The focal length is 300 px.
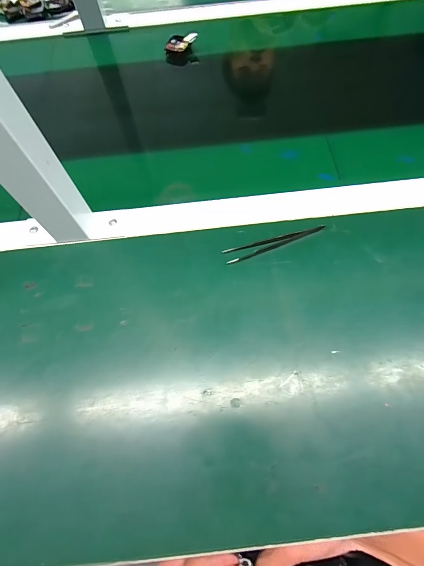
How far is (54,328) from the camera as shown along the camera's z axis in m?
0.314

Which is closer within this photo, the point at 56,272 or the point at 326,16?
the point at 56,272

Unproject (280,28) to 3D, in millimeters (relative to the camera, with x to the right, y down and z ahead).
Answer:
(148, -548, 650)

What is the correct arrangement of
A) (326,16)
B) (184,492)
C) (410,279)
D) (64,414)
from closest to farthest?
(184,492) → (64,414) → (410,279) → (326,16)

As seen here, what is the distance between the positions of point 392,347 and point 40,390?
0.343m

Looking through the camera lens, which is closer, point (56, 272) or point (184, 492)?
point (184, 492)

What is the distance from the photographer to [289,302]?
0.315m

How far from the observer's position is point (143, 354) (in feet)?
0.995

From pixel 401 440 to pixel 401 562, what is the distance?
0.104m

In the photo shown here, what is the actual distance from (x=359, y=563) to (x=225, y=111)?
126.5cm

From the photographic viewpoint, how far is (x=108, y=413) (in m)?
0.278

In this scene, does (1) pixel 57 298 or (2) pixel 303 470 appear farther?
(1) pixel 57 298

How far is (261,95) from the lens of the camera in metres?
1.073

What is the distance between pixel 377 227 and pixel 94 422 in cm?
35.8

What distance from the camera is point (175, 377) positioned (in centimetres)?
29.3

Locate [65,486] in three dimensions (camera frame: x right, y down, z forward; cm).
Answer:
(-12.5, 17.2, 25.5)

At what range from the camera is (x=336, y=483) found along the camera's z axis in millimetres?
250

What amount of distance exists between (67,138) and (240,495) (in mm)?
678

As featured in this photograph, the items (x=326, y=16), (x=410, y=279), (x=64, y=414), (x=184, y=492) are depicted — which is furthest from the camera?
(x=326, y=16)

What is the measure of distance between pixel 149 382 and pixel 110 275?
4.98 inches

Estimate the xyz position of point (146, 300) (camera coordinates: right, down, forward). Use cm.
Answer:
(-7.0, 1.8, 32.3)

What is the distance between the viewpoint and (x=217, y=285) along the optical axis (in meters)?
0.324

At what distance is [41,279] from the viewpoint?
0.338 metres
